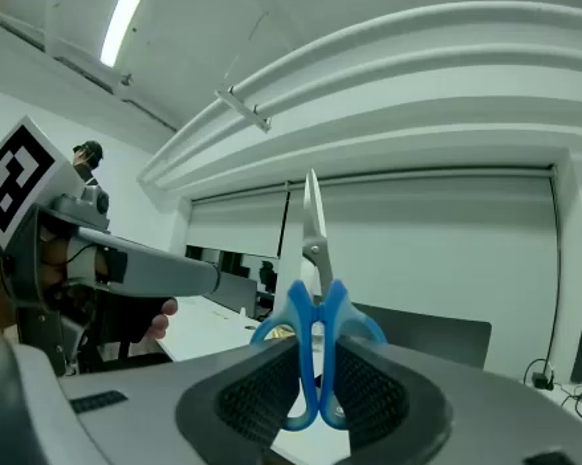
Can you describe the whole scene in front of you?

A pair of scissors with blue handles stands upright between two dark, textured gripper fingers, blades pointing up. Behind it is a white room with desks, dark monitor-like panels, pale window blinds and thick pipes running along the upper wall. On the left, a hand is near another device with a black-and-white square marker, and a person in a dark cap is partly visible behind it.

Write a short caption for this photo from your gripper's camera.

Gripper holding blue-handled scissors indoors

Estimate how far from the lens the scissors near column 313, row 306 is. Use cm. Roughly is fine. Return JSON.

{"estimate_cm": 10}

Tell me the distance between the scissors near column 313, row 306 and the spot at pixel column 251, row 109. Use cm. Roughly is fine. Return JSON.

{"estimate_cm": 143}

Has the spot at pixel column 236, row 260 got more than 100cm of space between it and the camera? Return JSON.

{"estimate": true}

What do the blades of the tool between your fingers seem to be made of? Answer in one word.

Metal

